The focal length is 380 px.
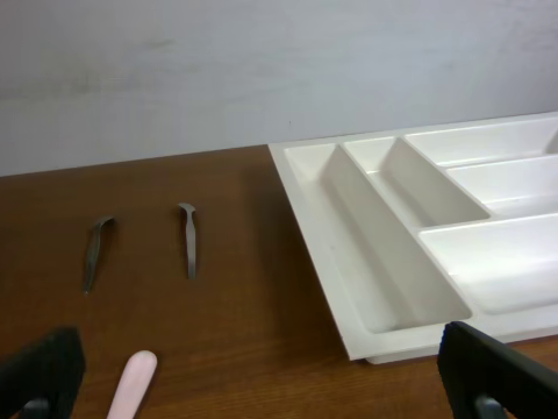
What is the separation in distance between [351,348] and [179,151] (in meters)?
0.461

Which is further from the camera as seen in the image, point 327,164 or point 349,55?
point 349,55

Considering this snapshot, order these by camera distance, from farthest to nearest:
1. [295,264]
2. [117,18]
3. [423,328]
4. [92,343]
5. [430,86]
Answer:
[430,86] > [117,18] > [295,264] > [92,343] > [423,328]

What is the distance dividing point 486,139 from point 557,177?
10.5 cm

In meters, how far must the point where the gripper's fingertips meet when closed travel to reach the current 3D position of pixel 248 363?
0.203

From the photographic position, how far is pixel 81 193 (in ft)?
1.670

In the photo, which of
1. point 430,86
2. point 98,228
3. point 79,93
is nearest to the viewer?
point 98,228

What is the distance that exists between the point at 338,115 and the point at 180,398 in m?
0.494

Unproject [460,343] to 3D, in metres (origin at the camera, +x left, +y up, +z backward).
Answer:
(-0.042, -0.031, -0.088)

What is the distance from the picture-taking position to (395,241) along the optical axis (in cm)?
35.1

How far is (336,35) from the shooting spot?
56.4 cm

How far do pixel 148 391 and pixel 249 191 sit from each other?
28.3cm

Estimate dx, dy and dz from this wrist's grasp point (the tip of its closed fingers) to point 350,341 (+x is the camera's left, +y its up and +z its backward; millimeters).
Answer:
(-49, -48, -141)

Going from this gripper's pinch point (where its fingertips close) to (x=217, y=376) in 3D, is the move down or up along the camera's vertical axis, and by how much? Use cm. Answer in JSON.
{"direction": "down", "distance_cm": 8.7}

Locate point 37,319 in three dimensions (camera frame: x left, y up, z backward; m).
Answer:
(0.213, -0.097, -0.322)

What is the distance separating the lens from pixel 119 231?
43.0 cm

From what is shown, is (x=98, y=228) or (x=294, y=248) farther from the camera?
(x=98, y=228)

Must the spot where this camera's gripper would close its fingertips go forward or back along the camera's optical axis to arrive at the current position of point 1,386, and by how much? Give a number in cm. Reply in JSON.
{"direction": "back", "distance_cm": 3.0}

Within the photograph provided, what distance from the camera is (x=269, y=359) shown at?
28.3 cm

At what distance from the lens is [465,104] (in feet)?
2.157

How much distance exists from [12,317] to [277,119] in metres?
0.441

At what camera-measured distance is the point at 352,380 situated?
26.6 centimetres

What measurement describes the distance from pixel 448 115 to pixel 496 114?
0.312 ft

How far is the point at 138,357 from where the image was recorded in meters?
0.277

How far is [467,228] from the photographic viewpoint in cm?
33.3

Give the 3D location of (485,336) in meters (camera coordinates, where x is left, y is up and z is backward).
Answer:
(-0.045, -0.028, -0.083)

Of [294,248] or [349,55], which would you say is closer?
[294,248]
